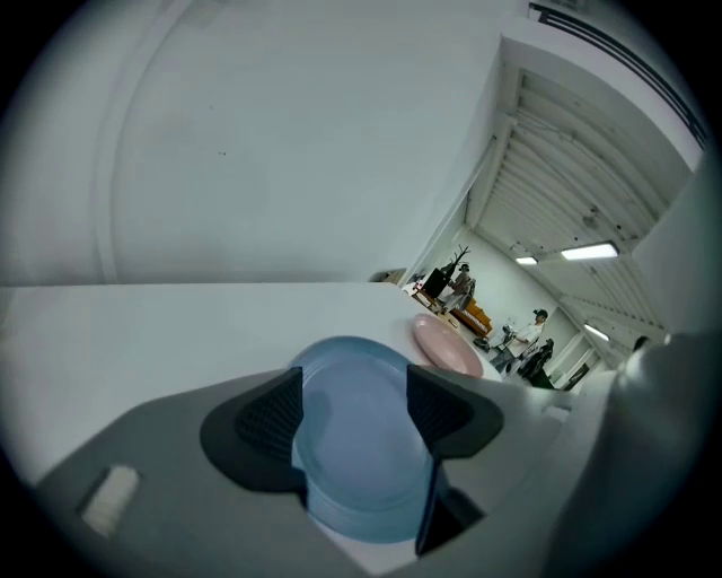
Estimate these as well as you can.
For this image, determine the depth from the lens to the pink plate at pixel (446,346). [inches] 18.9
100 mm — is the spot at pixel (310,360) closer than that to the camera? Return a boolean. false
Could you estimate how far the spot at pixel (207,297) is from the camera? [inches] 9.2
